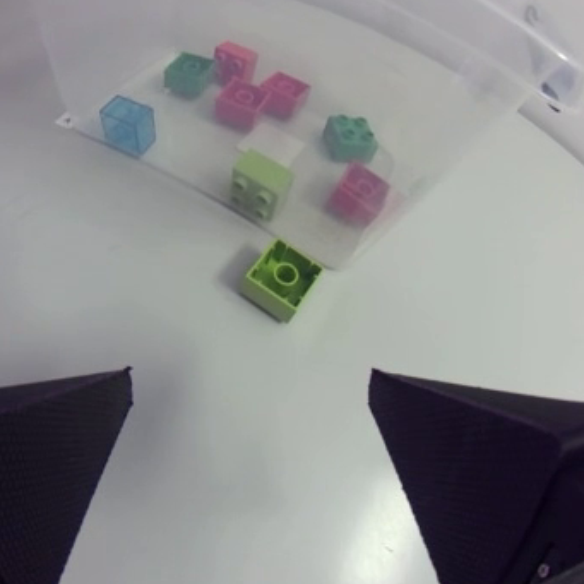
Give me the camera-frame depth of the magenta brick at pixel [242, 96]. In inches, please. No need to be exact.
It's roughly 6in from the lens.
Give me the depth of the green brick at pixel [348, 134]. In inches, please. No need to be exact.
It's roughly 6in from the lens.
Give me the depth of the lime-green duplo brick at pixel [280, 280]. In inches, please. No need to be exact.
It's roughly 8in from the lens.
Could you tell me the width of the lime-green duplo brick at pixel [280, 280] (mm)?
Looks like 33mm.
